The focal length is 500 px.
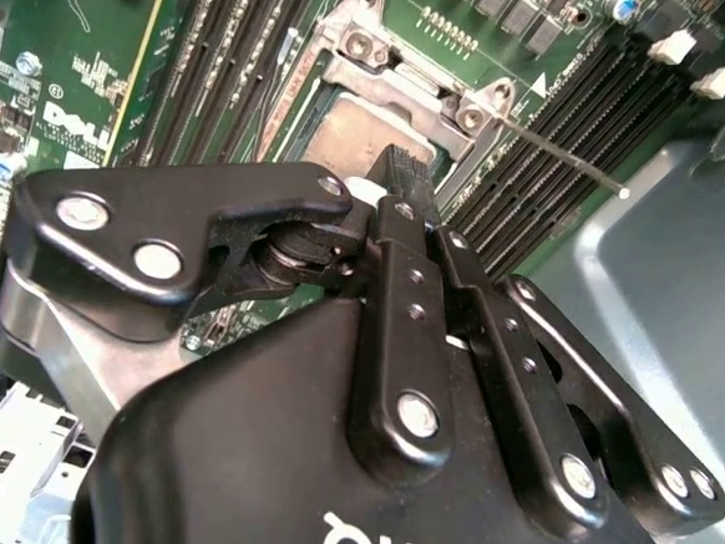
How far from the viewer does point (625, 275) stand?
7.00 inches

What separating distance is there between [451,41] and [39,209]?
14.2cm

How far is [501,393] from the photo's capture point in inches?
3.35

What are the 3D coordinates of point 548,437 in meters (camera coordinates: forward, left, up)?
(0.076, -0.029, -0.026)

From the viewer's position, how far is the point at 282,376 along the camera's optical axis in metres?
0.071

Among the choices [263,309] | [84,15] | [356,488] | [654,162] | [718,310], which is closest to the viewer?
[356,488]

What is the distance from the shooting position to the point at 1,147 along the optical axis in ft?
0.633

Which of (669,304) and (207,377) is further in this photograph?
(669,304)

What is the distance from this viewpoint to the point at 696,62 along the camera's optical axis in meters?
0.150

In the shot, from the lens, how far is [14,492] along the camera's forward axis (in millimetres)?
231

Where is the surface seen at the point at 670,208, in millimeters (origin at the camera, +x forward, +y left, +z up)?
(175, -110, 23)

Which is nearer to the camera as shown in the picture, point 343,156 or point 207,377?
point 207,377

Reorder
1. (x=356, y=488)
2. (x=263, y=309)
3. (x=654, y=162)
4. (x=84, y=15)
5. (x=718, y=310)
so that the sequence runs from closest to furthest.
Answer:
(x=356, y=488) < (x=718, y=310) < (x=84, y=15) < (x=654, y=162) < (x=263, y=309)

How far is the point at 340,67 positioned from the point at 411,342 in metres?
0.118

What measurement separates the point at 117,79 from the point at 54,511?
0.572 ft

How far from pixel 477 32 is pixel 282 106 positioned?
0.073 meters

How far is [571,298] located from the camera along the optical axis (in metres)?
0.193

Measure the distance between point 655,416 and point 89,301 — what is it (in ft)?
0.359

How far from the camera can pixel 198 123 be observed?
18.3cm

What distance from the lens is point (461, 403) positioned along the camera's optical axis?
0.085 metres

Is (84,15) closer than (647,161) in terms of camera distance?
Yes

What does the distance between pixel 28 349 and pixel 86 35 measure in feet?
0.455

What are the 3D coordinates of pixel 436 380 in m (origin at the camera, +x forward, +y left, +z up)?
(0.076, -0.011, -0.017)
